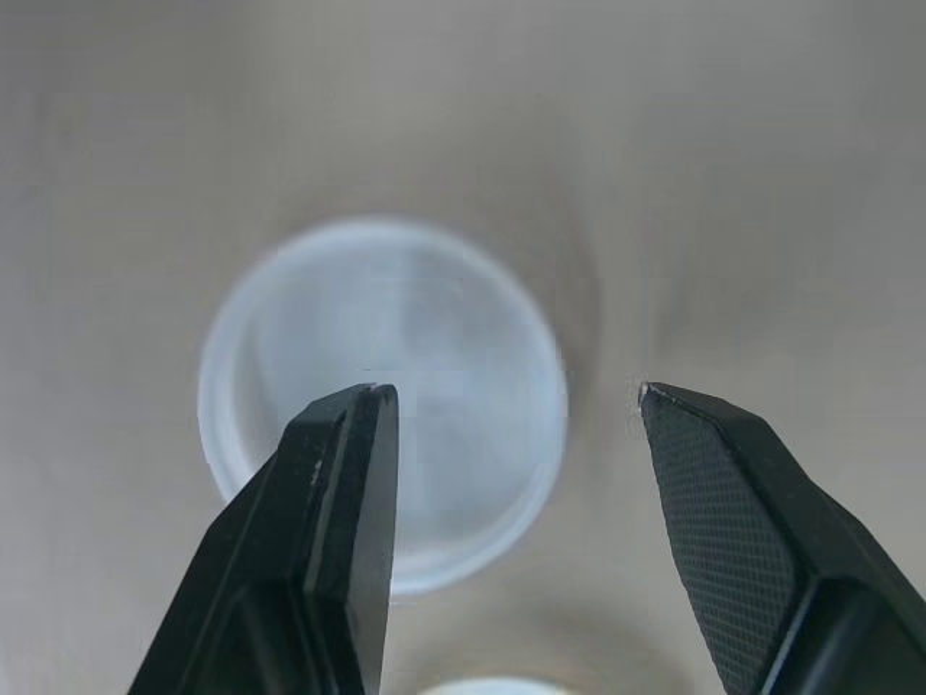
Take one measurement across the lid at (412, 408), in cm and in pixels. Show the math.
Actual size ~ 7.4 cm
Edges: (225, 304), (552, 486)
Apparent size = sqrt((552 - 225)**2 + (486 - 304)**2) = 374 px
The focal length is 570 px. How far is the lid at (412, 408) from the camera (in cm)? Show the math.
Distance from the camera = focal length * actual size / apparent size = 570 * 7.4 / 374 = 11.3 cm
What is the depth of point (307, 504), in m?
0.063
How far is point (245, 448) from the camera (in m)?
0.114
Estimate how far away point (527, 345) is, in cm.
11.2
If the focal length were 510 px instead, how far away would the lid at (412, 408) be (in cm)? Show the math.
Distance from the camera = focal length * actual size / apparent size = 510 * 7.4 / 374 = 10.1 cm
